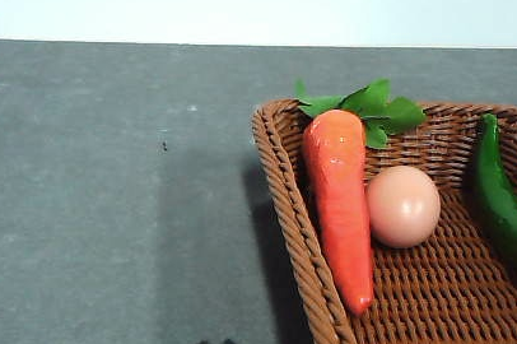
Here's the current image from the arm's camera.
Operator: Rotate the picture 90 degrees clockwise: which edge, bottom or top, is the pale pink egg at [401, 196] now closer to?
Robot: bottom
Operator: With the camera held level facing south, which way from centre lies the pale pink egg at [401, 196], east or west?
Robot: west
